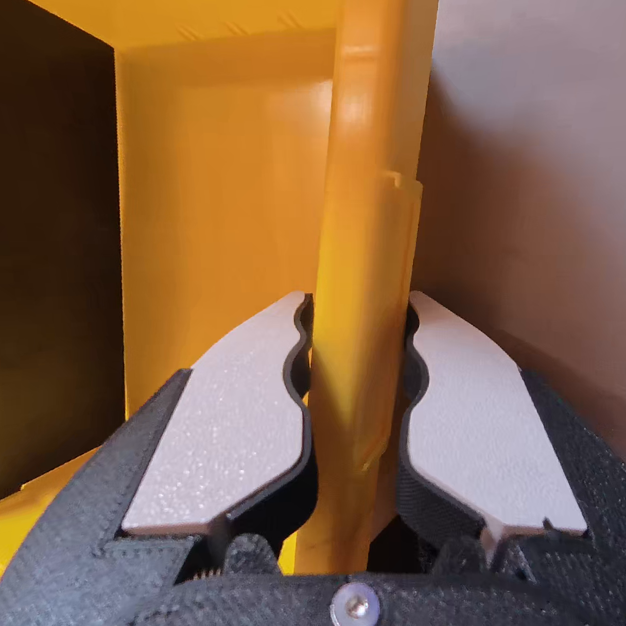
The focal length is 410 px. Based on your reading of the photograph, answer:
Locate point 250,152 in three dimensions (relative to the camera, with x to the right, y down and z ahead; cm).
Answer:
(-2.2, -6.2, 16.7)

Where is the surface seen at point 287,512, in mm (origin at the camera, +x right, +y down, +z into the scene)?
(-4, 35, 72)

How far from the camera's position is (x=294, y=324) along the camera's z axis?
0.11 meters

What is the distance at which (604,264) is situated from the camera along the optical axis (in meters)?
0.11

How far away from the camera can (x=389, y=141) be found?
0.09 meters

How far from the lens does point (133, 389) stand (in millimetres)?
229

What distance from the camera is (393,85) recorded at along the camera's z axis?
0.09 m

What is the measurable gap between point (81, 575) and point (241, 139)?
0.15 m

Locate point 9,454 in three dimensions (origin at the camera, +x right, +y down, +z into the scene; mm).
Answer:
(-127, 60, 191)

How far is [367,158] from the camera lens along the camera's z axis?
0.09 metres

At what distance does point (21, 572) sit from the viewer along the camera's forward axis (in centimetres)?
6.1

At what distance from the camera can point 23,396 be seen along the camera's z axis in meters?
0.19

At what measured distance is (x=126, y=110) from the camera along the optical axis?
0.646ft
